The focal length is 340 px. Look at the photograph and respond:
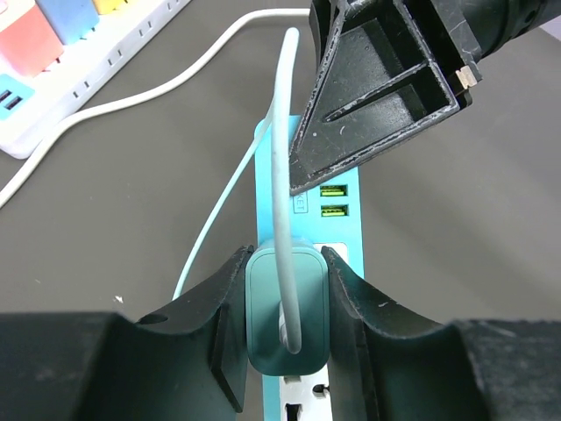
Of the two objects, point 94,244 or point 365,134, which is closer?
point 365,134

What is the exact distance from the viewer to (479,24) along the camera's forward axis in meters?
0.161

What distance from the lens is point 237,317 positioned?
9.9cm

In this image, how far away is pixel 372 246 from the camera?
27.7 cm

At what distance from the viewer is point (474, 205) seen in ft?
0.985

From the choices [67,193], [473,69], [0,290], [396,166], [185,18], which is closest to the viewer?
[473,69]

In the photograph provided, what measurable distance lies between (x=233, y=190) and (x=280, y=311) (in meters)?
0.183

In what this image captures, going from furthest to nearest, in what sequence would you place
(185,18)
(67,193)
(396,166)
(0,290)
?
(185,18) > (396,166) > (67,193) > (0,290)

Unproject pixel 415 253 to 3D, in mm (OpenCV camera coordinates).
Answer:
(106, 35, 278)

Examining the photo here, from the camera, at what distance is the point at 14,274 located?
240 millimetres

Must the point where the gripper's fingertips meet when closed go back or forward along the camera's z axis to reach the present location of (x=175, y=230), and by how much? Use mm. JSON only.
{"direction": "forward", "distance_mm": 115}

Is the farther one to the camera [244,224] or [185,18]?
[185,18]

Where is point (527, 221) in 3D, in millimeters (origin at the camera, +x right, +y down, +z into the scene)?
(215, 9, 300)

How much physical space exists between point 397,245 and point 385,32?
0.562ft

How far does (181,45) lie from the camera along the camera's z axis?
1.076 ft

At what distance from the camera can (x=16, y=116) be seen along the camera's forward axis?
0.827 feet

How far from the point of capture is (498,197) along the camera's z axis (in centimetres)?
30.6

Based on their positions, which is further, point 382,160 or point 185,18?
point 185,18

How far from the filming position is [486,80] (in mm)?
355

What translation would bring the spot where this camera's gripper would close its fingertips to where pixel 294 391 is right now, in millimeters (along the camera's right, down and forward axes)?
(4, 63, 5)

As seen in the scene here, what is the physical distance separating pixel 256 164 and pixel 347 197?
4.6 cm

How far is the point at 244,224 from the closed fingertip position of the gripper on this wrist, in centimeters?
12.7

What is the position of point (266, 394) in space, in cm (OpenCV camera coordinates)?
(-0.8, 8.6, 15.9)

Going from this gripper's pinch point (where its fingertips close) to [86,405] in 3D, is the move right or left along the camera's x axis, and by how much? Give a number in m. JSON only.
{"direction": "left", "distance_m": 0.020}

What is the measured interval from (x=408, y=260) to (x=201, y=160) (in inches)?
7.47

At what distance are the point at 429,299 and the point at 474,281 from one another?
0.043m

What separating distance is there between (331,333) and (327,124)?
0.090m
